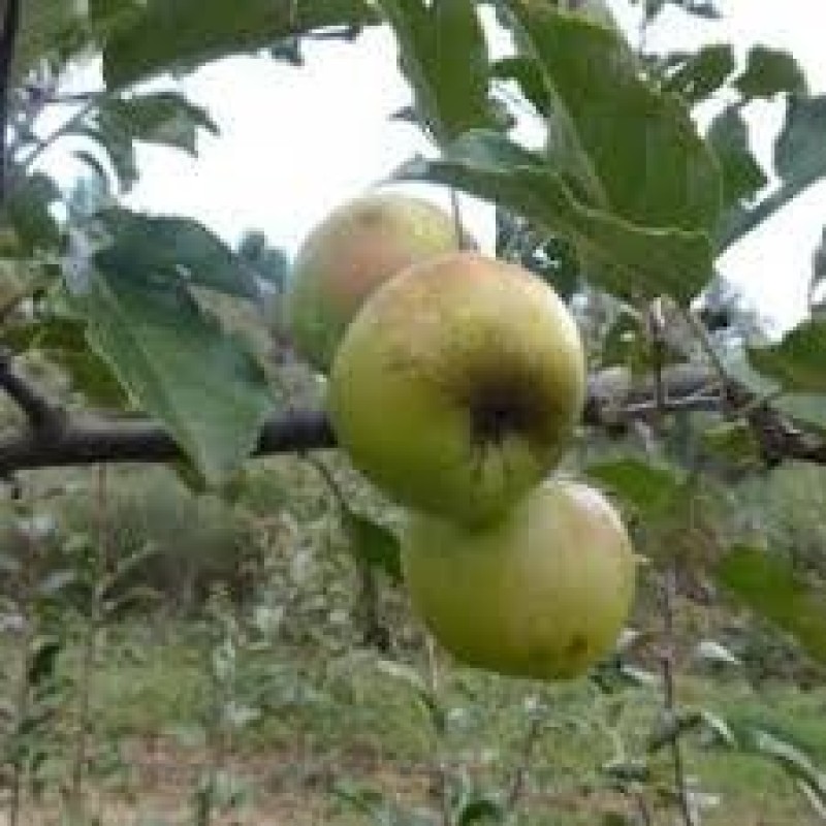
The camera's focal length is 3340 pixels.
Let me know whether the apple at [457, 385] exceeds 200 millimeters in width. True or false?
=> False.
Depth reading at the apple at [457, 385]?
=> 845 millimeters.
Compute the real length of the cluster of apples.
=> 135 millimeters.
From the green leaf at [573, 220], how far is the cluster of apples at [465, 433]?
=> 60 millimeters.
